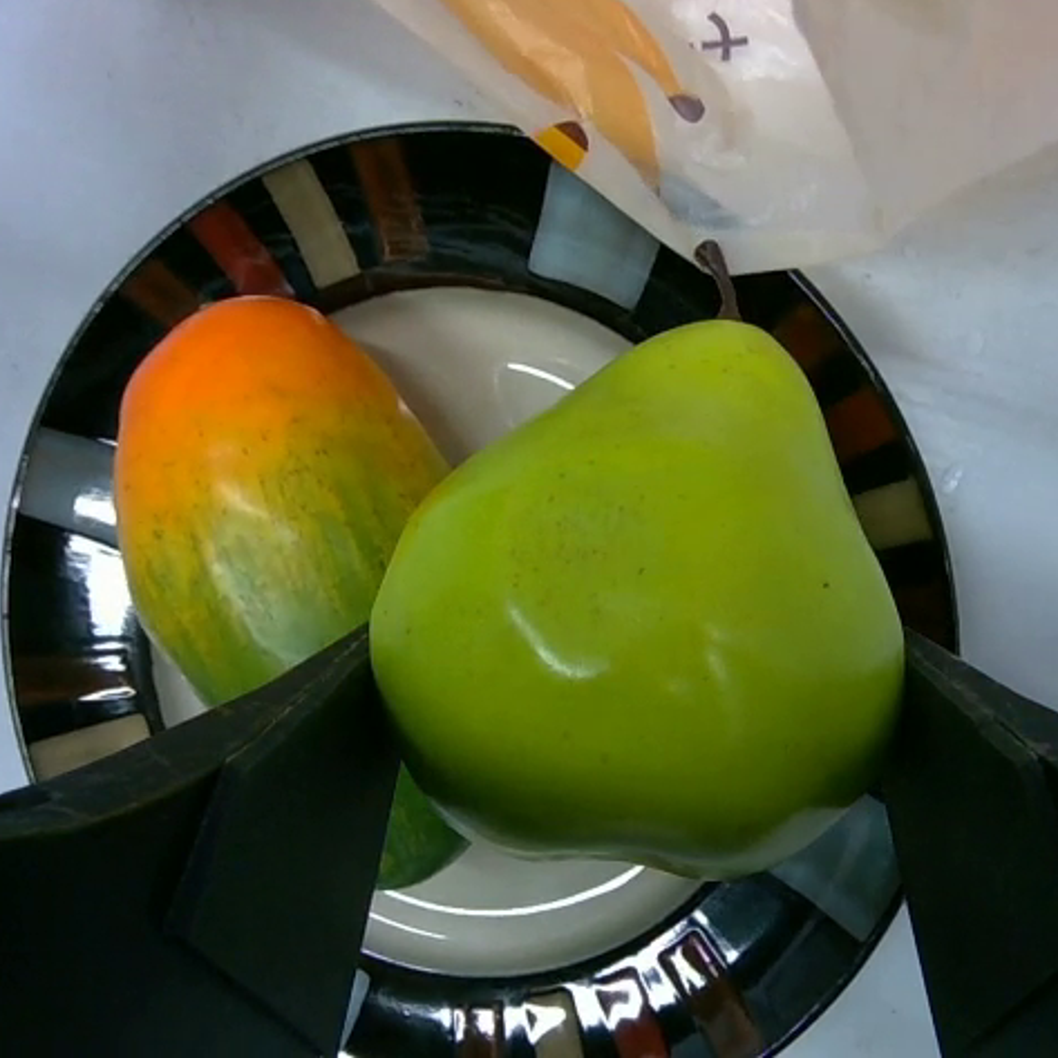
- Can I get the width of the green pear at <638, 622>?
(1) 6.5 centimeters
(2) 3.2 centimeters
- (1)
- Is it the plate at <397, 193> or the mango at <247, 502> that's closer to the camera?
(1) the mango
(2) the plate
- (1)
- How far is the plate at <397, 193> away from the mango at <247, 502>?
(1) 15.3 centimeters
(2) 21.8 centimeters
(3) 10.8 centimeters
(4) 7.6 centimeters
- (4)
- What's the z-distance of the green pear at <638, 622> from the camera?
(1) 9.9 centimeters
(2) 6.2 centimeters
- (1)
